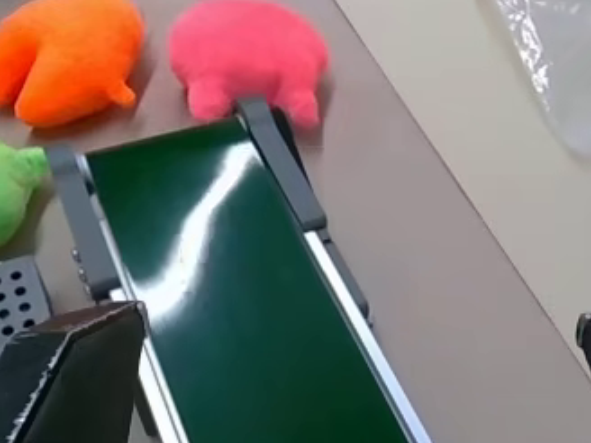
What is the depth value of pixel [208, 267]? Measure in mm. 306
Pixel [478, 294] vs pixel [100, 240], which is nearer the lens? pixel [100, 240]
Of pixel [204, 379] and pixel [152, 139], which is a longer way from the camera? pixel [152, 139]
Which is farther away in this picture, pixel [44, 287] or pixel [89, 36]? pixel [89, 36]
